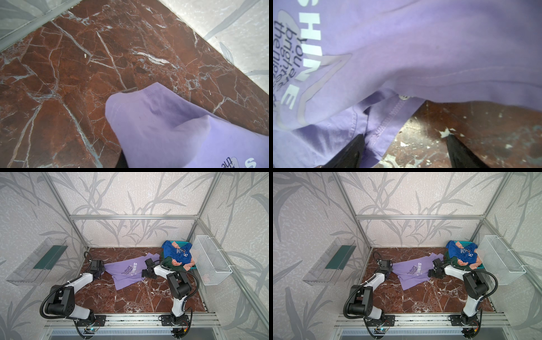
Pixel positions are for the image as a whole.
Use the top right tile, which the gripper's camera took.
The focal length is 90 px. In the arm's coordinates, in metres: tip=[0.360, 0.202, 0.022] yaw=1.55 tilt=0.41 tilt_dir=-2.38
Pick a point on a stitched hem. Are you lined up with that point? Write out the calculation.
Stitched hem: pixel (383, 127)
Where the gripper would land: (406, 130)
Offset right in the image ≈ -0.027 m
Offset up in the image ≈ 0.000 m
Image right, in the arm's axes = (cos(yaw), sin(yaw)) = (cos(1.55), sin(1.55)) = (0.021, 1.000)
Image up, in the arm's axes = (-sin(yaw), cos(yaw)) = (-1.000, 0.021)
Move = offset right × image right + offset up × image up = -0.027 × (0.021, 1.000) + 0.000 × (-1.000, 0.021) = (-0.001, -0.027) m
New position = tip + move = (0.360, 0.202) + (-0.001, -0.027) = (0.359, 0.175) m
Distance to move = √((-0.001)² + (-0.027)²) = 0.027 m
Lined up (within 0.02 m)? 0.027 ≥ 0.02, so no
